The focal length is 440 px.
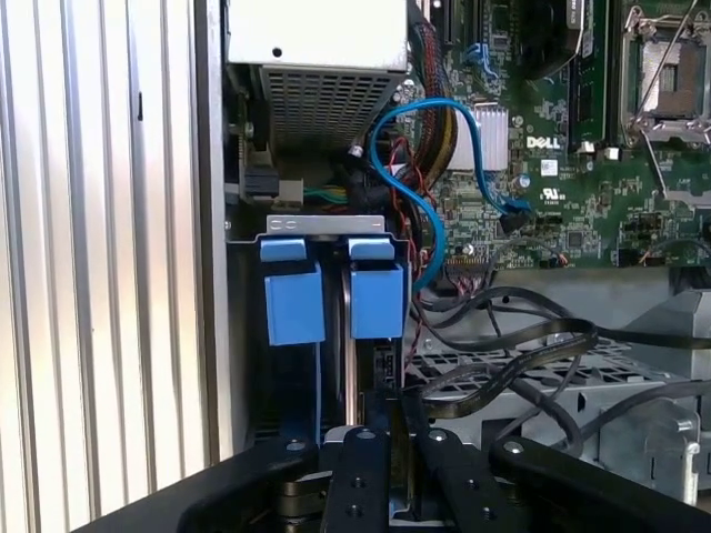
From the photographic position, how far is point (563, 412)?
23.8 cm

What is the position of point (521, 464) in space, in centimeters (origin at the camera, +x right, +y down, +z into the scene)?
(3.6, 4.2, 9.5)

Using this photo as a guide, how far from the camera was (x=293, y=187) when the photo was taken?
0.211 metres

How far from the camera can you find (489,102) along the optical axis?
308 millimetres

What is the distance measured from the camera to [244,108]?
176mm

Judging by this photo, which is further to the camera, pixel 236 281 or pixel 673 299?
pixel 673 299

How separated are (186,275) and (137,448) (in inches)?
4.97

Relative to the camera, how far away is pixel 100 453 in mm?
303

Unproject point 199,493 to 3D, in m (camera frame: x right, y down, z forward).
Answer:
(-0.030, 0.043, 0.085)

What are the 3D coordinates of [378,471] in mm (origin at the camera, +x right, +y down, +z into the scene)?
(5, 42, 91)

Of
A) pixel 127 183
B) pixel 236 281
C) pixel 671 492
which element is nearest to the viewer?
pixel 236 281

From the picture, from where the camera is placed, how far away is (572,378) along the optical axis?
0.260 meters

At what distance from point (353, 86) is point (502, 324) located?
9.12 inches

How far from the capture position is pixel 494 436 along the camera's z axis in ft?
0.788

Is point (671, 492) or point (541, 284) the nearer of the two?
point (671, 492)

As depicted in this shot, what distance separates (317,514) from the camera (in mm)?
98

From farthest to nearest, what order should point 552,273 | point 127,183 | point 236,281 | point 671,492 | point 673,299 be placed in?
point 552,273, point 127,183, point 673,299, point 671,492, point 236,281

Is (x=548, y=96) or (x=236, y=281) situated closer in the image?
(x=236, y=281)

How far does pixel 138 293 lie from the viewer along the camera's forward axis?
0.302m

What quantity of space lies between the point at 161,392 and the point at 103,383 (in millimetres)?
39

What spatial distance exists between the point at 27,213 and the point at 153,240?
80 millimetres

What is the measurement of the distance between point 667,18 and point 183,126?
0.362 metres

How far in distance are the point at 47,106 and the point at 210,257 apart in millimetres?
228
